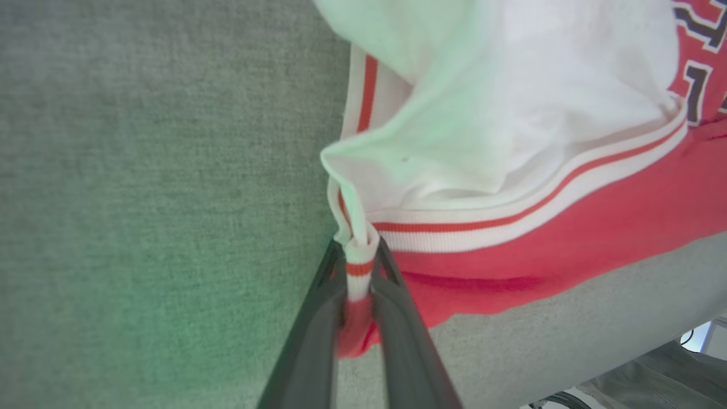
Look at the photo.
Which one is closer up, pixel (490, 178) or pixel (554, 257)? pixel (490, 178)
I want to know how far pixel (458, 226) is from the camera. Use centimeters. 10.2
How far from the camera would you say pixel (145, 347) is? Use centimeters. 8.5
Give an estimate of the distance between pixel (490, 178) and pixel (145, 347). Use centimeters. 12.5
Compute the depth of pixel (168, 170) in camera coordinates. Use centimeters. 7.2
